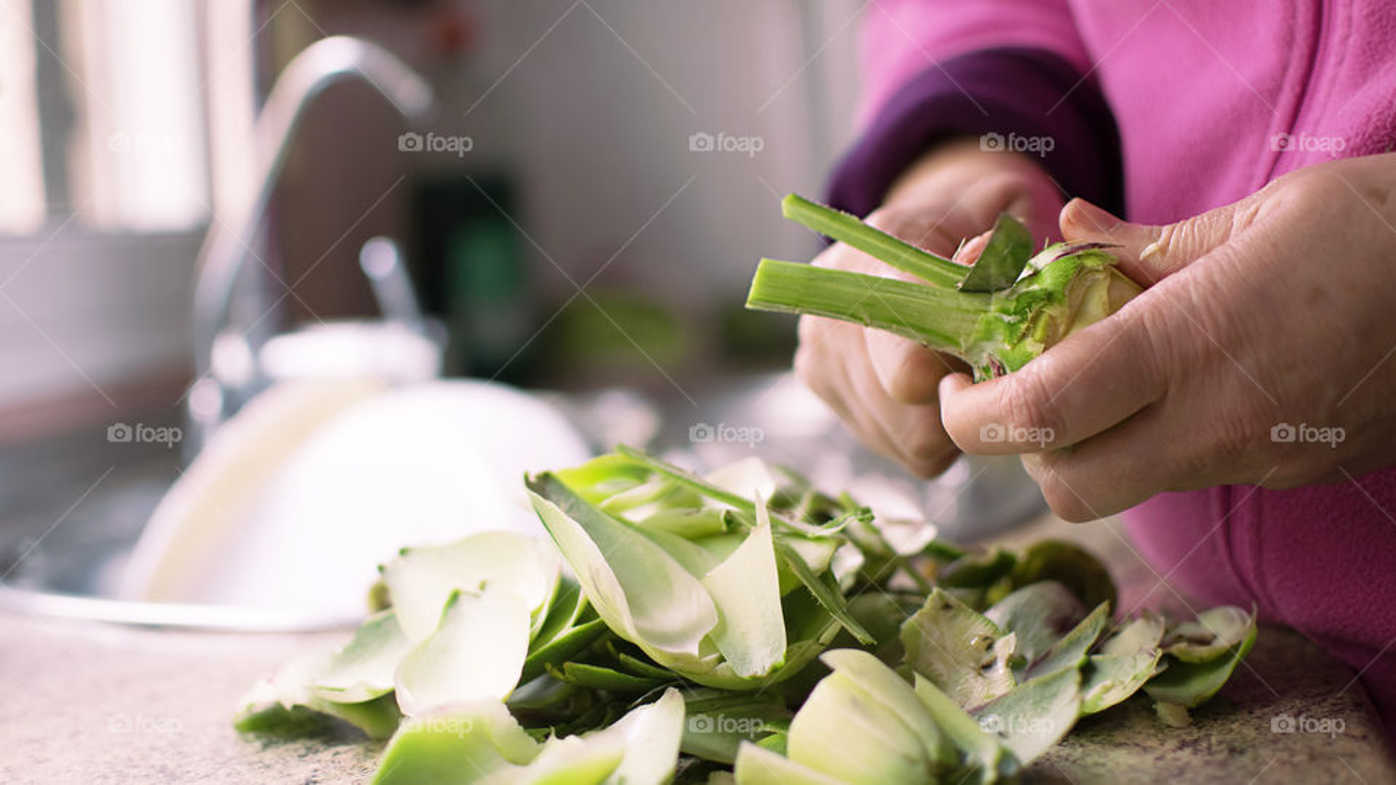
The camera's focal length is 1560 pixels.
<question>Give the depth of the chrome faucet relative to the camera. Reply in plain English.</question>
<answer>It's about 945 millimeters away.</answer>
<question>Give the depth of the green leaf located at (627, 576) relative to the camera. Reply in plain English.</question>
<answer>It's about 430 millimeters away.</answer>
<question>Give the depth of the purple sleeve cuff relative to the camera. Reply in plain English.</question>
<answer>It's about 596 millimeters away.</answer>
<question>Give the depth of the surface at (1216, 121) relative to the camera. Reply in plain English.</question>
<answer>It's about 497 millimeters away.</answer>
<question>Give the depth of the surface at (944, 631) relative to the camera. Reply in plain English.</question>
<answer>It's about 446 millimeters away.</answer>
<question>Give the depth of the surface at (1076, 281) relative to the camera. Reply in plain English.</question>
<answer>It's about 419 millimeters away.</answer>
